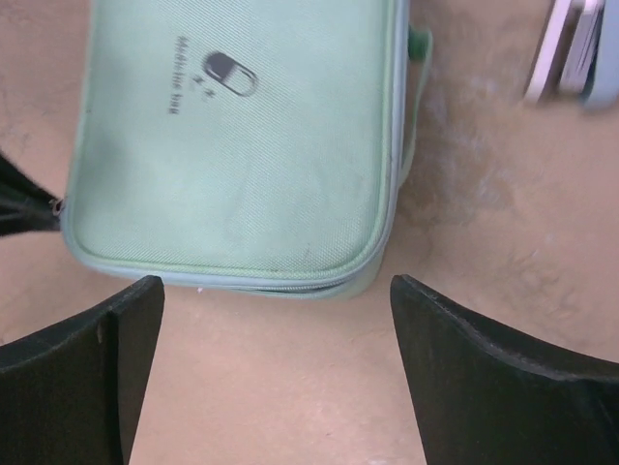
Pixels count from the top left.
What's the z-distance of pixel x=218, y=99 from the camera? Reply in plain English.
The distance from the camera to pixel x=218, y=99 is 26.1 cm.

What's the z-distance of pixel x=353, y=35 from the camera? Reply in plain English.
The distance from the camera to pixel x=353, y=35 is 24.2 cm.

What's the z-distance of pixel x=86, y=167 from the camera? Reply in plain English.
The distance from the camera to pixel x=86, y=167 is 28.4 cm.

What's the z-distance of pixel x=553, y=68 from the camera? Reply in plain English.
The distance from the camera to pixel x=553, y=68 is 28.1 cm.

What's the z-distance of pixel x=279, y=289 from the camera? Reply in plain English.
The distance from the camera to pixel x=279, y=289 is 23.6 cm.

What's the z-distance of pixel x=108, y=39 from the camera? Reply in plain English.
The distance from the camera to pixel x=108, y=39 is 29.0 cm.

